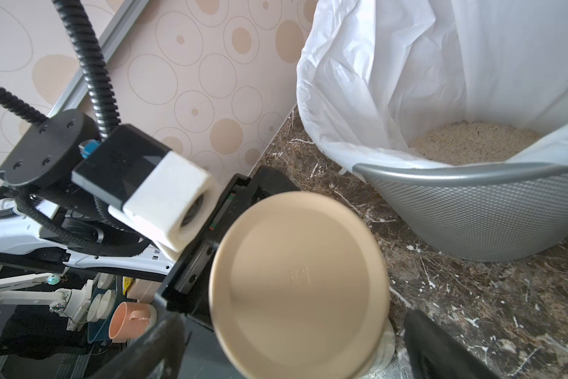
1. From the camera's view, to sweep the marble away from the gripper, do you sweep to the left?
no
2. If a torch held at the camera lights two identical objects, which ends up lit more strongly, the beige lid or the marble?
the beige lid
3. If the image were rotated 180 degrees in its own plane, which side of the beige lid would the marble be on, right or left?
left
